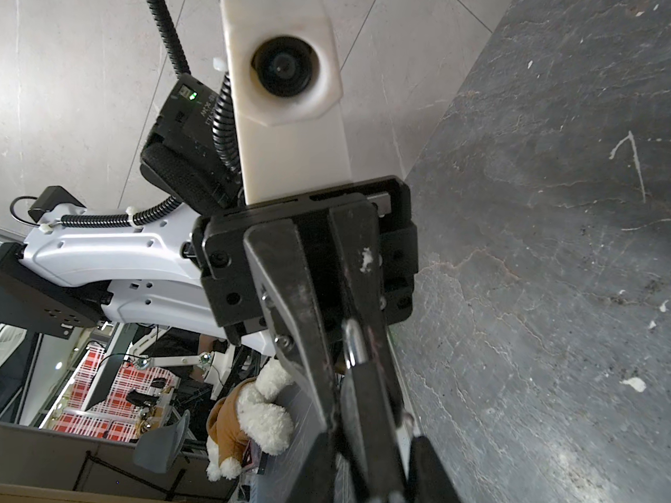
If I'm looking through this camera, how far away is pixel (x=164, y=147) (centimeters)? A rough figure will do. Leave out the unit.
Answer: 23
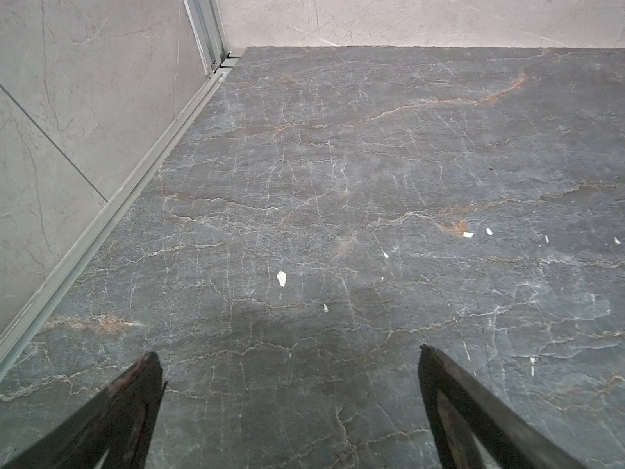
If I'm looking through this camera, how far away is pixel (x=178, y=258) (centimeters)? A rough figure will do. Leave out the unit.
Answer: 18
